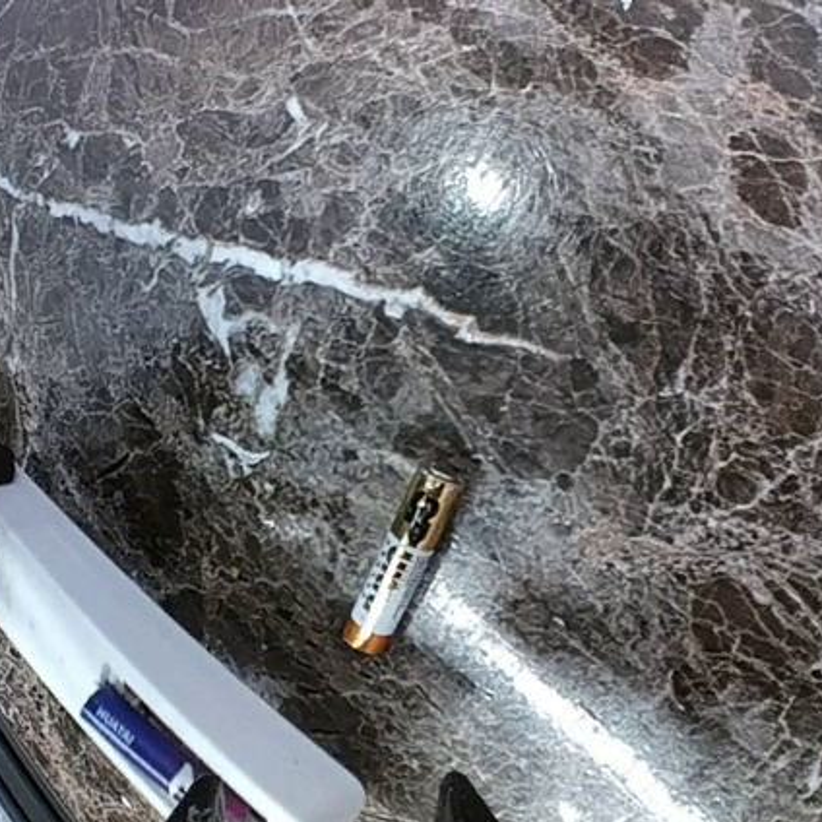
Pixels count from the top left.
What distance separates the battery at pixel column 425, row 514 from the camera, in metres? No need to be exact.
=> Looks like 0.13 m.
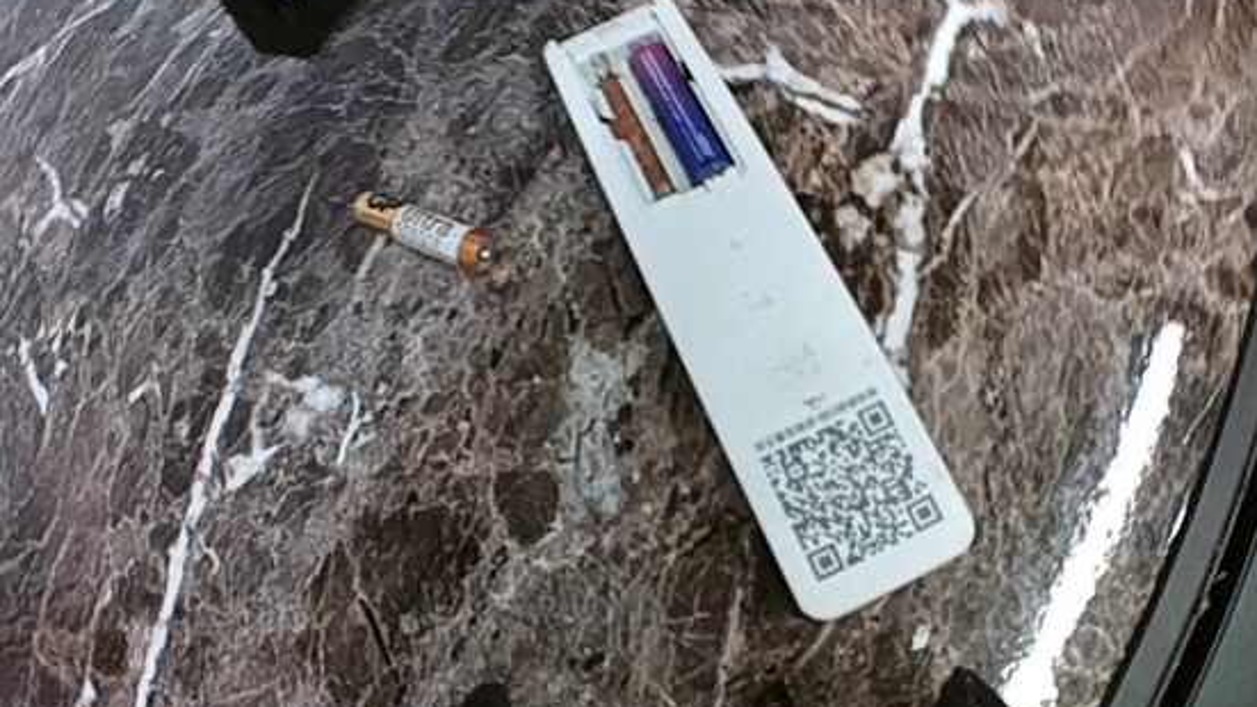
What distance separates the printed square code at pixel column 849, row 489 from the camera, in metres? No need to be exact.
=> Looks like 0.14 m.
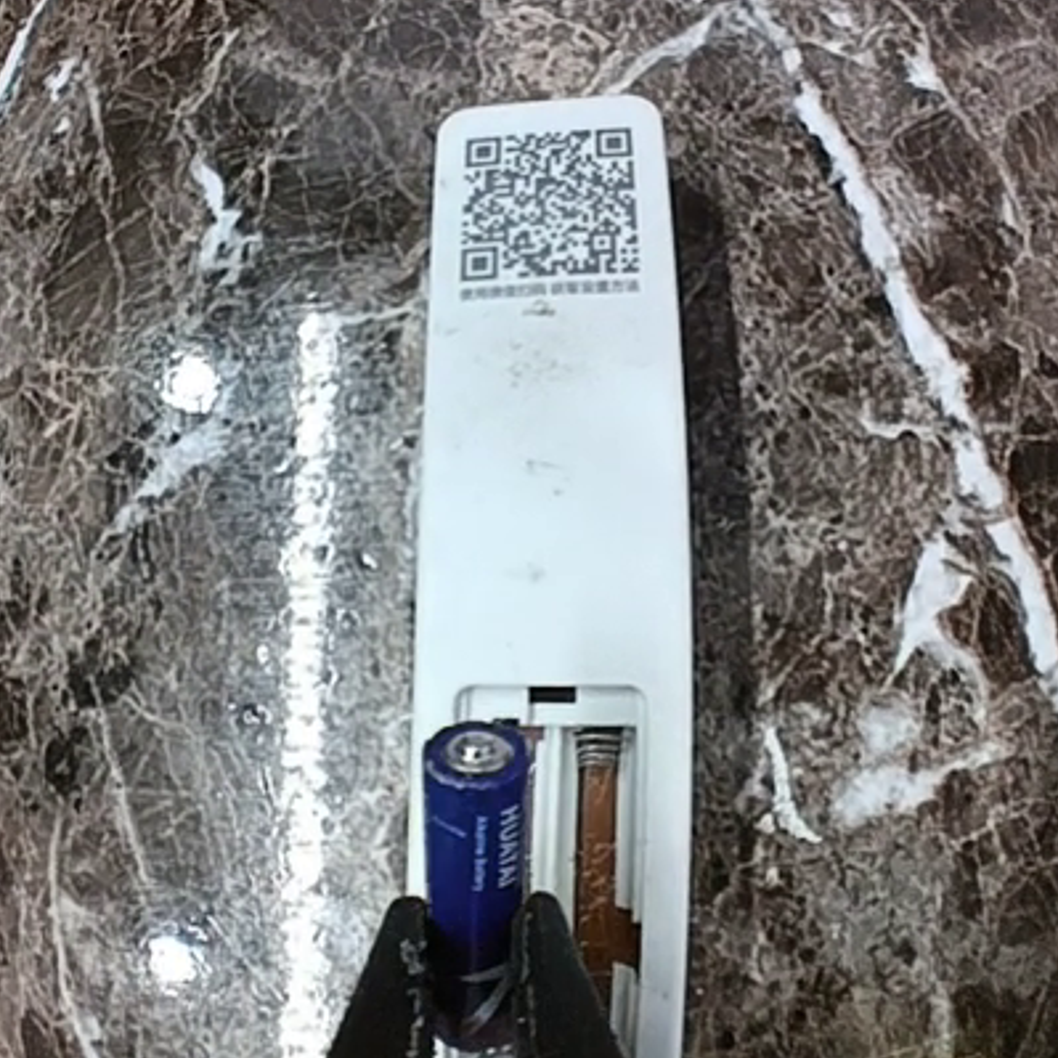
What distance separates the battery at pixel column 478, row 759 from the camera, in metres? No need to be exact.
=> Looks like 0.08 m.
